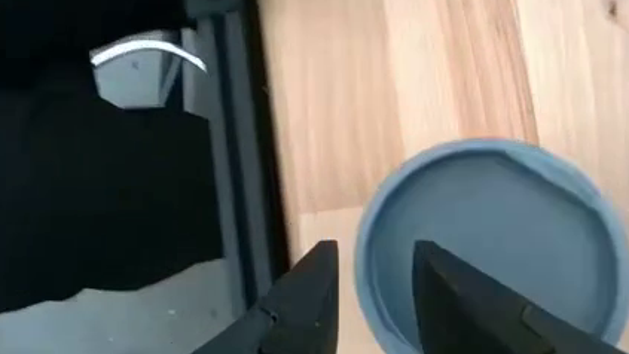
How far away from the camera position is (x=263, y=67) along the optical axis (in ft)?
0.66

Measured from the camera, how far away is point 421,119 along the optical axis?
0.574ft

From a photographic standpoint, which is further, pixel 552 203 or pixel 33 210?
pixel 33 210

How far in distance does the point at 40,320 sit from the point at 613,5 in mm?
1372

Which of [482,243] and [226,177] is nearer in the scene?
[482,243]

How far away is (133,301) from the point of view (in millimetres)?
1108

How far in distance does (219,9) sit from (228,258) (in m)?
0.10

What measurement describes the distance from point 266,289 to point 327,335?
0.12 m

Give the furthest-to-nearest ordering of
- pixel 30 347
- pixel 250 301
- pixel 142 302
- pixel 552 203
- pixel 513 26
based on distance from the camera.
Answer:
pixel 30 347 → pixel 142 302 → pixel 250 301 → pixel 513 26 → pixel 552 203

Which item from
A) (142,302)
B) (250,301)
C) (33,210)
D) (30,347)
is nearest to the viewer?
(250,301)

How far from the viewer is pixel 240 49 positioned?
0.646ft

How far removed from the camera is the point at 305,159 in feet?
0.63

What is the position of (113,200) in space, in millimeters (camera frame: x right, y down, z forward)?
(-180, 21, 442)

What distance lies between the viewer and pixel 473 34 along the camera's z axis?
169 mm

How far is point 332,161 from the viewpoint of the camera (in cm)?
18.7

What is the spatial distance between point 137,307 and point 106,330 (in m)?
0.11

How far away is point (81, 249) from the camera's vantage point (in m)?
0.44

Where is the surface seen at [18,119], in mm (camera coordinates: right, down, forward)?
(-257, -50, 431)

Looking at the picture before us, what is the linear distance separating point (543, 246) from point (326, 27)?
0.12m

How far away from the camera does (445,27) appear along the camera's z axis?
17.3 cm

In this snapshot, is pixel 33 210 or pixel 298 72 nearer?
pixel 298 72

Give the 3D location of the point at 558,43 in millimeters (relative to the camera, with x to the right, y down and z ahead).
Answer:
(82, -45, 159)

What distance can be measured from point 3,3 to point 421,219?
45.7cm
